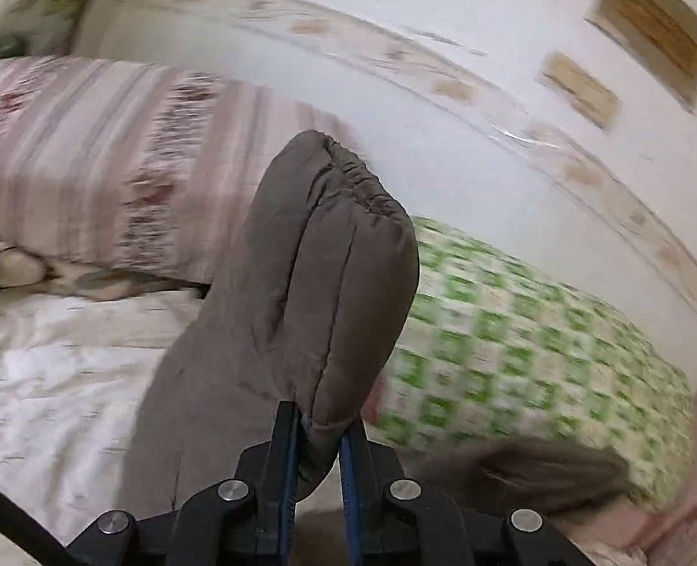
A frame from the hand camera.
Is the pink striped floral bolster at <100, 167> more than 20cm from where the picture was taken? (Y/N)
Y

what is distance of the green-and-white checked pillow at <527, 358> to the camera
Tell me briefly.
Somewhere near 47.2cm.

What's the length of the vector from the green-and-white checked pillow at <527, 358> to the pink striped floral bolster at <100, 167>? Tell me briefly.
Straight line: 58.0cm.

